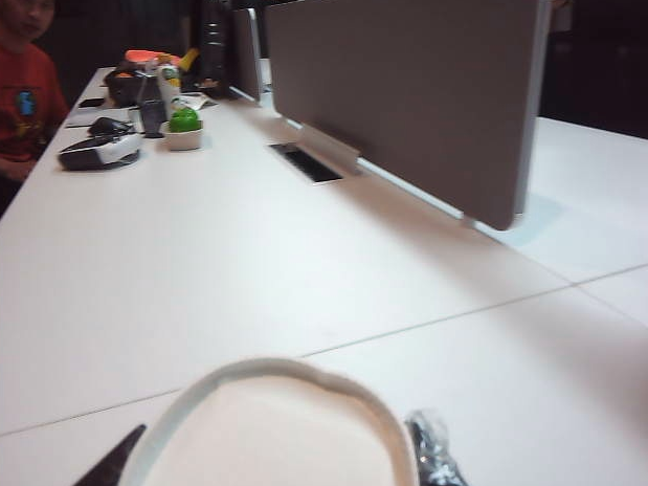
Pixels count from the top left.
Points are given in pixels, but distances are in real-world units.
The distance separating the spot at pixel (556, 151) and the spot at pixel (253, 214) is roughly 73.0 cm.
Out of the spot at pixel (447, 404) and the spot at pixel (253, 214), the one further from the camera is the spot at pixel (253, 214).
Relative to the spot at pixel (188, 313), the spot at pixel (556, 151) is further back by 56.1 cm.
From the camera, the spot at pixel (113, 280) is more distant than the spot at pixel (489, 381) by 19.4 cm.
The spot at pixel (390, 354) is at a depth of 45.4 cm.
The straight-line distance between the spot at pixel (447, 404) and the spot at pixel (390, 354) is 7.7 cm.
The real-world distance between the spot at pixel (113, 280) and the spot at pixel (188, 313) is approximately 14.4 cm.
